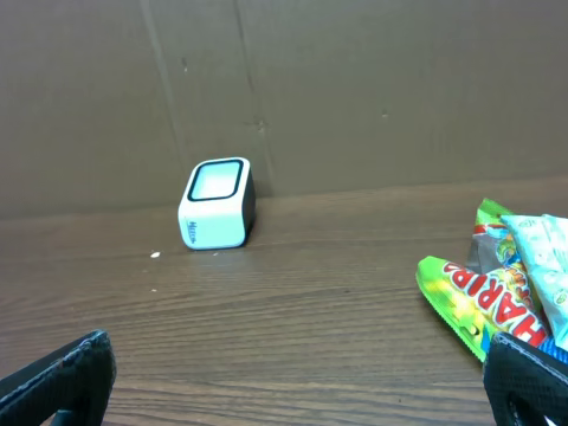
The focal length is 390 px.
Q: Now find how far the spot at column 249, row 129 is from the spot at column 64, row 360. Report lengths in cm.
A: 56 centimetres
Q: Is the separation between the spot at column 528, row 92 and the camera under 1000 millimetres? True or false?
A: true
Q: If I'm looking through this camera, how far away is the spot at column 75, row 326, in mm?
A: 425 millimetres, roughly.
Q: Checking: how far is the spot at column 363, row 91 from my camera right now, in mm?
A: Around 556 millimetres.
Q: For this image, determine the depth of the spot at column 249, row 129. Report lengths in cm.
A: 61 centimetres, roughly.
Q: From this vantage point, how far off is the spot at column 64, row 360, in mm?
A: Roughly 78 millimetres.
